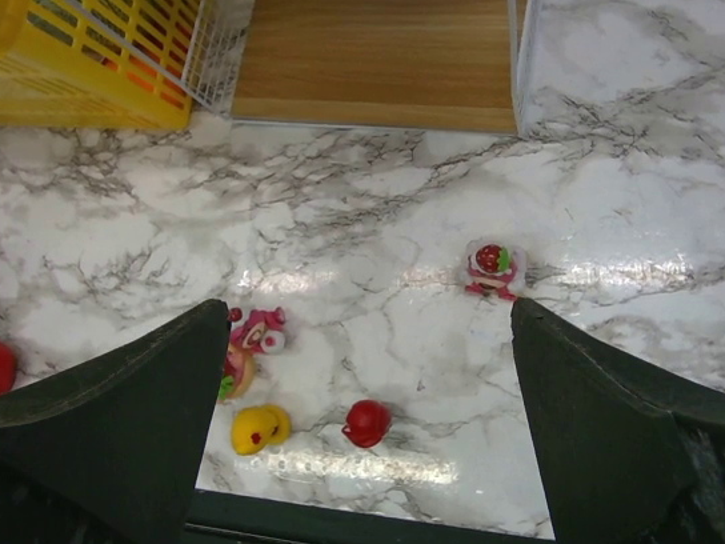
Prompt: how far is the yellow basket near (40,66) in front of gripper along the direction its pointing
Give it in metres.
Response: 0.264 m

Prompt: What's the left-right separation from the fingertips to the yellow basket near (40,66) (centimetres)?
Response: 24.7 cm left

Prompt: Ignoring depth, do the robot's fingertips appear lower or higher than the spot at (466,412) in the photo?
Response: higher

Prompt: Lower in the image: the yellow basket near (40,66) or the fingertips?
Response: the fingertips

